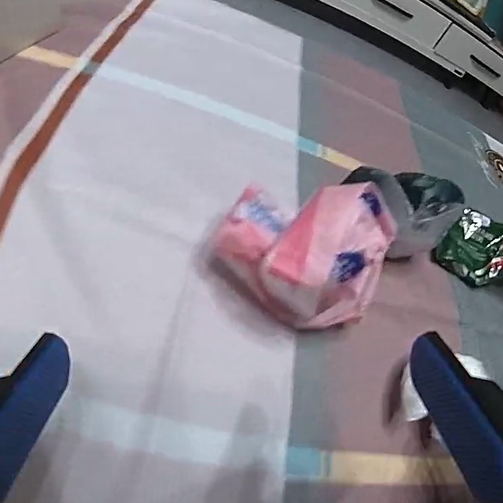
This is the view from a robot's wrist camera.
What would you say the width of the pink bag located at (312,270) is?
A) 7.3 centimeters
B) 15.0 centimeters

A)

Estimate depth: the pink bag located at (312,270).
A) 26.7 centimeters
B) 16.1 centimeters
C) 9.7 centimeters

B)

